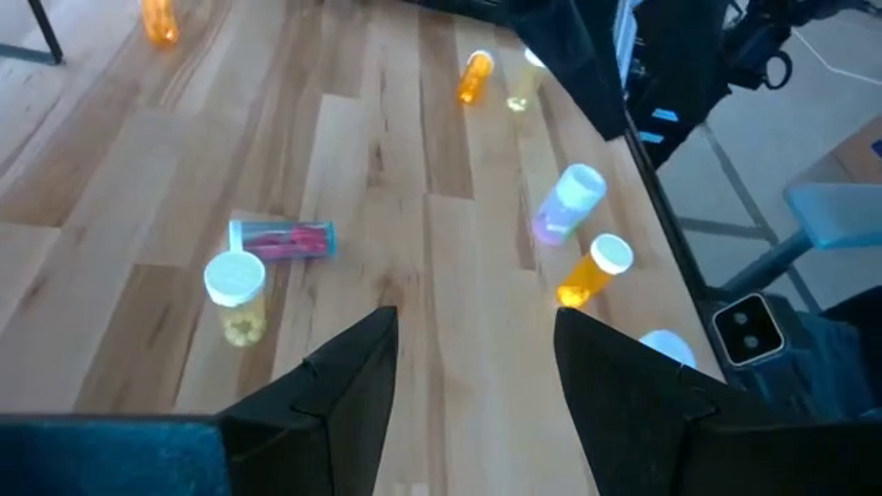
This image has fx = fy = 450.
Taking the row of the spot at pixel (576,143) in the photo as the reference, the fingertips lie below it.
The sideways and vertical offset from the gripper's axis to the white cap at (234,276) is 11.0 centimetres left and 2.8 centimetres down.
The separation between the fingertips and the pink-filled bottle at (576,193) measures 23.8 centimetres.
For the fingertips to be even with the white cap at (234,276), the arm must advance 9.8 centimetres.
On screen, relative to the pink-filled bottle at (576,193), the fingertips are lower.
